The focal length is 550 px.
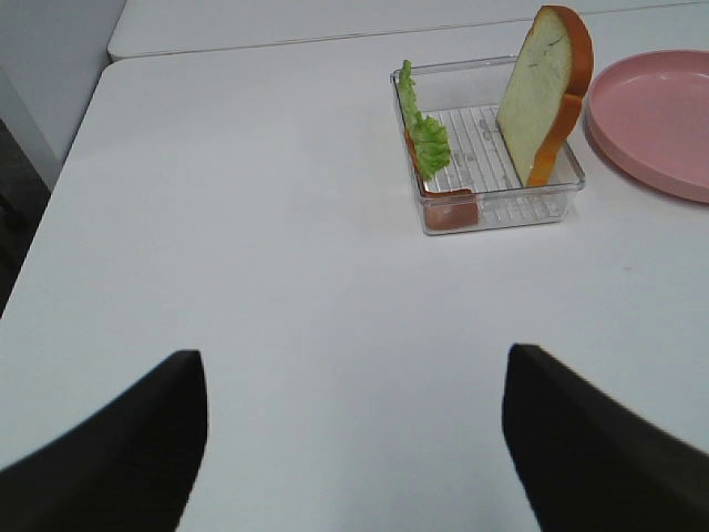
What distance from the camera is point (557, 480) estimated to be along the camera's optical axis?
9.6 cm

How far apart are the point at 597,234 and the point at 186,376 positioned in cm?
42.9

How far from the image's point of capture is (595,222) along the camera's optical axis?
1.545 feet

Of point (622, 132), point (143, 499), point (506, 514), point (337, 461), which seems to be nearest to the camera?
point (143, 499)

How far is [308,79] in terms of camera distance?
0.635 m

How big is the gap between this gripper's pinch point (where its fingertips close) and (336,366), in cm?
28.1

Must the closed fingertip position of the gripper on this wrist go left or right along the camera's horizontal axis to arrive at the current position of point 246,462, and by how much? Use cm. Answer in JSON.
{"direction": "left", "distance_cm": 6.8}

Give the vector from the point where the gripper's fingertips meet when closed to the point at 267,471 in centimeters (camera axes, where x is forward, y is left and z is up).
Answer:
(22.9, 5.4, -11.4)

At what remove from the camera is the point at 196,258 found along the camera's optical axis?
0.468m

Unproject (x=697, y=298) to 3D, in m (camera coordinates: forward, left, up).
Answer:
(0.416, -0.260, -0.043)

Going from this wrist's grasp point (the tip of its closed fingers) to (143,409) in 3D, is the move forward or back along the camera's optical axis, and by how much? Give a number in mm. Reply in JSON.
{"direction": "back", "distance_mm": 31}

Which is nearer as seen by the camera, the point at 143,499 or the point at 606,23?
the point at 143,499

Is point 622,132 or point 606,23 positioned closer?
point 622,132

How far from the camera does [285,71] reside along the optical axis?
2.127 ft

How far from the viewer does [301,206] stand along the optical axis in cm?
50.2

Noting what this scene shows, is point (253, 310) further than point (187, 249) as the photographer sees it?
No

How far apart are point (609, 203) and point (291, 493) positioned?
1.165 ft

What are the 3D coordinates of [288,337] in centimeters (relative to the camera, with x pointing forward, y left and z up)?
(41.3, 4.8, -7.2)

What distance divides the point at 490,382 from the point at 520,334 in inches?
1.86

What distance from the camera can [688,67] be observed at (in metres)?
0.575

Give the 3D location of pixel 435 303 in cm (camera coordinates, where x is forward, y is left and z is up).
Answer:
(42.6, -6.5, -4.8)

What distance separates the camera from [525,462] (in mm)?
109

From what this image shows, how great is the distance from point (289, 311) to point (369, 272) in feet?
0.240

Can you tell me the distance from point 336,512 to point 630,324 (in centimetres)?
24.8

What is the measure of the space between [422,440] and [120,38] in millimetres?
638

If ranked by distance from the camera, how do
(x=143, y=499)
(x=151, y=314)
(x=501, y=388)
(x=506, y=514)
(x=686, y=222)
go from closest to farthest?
1. (x=143, y=499)
2. (x=506, y=514)
3. (x=501, y=388)
4. (x=151, y=314)
5. (x=686, y=222)

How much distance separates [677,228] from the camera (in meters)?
0.461
